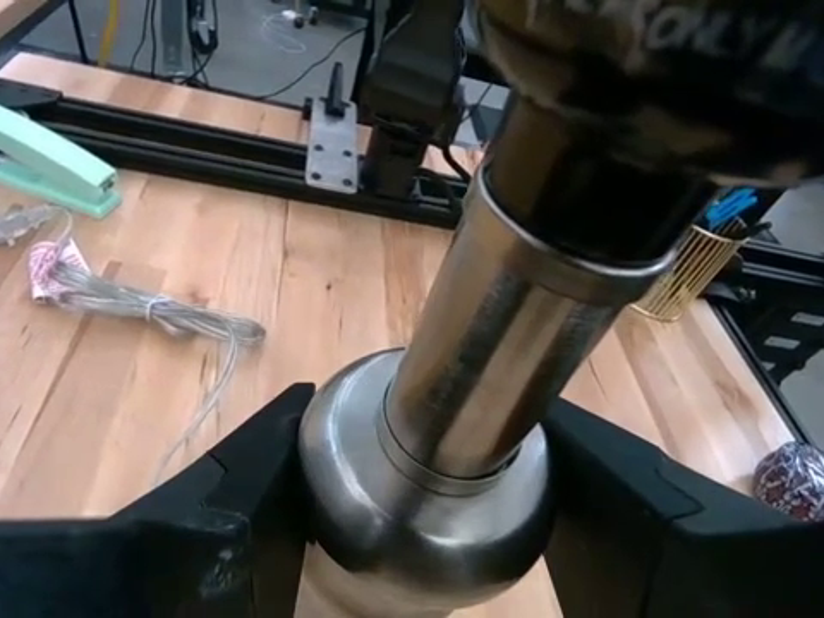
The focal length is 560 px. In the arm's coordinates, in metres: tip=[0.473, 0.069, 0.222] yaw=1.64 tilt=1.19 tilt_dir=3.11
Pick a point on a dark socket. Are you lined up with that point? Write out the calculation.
Dark socket: at (680, 103)
Spot straight below the gripper: below the picture
Error right in the picture ≈ -0.006 m
Error up in the picture ≈ -0.029 m (measured parallel to the ground, though from here the point appears above the landing spot)
Picture right, in the arm's axes = (cos(yaw), sin(yaw)) = (cos(1.64), sin(1.64)) = (-0.069, 0.998)
Picture up, in the arm's axes = (-sin(yaw), cos(yaw)) = (-0.998, -0.069)
Move = error right · picture right + error up · picture up = -0.006 · (-0.069, 0.998) + (-0.029) · (-0.998, -0.069) = (0.029, -0.004) m
New position = tip + move = (0.473, 0.069) + (0.029, -0.004) = (0.502, 0.065) m
Distance to move = √(0.029² + (-0.004)²) = 0.029 m
Lined up (within 0.02 m)? 0.029 ≥ 0.02, so no
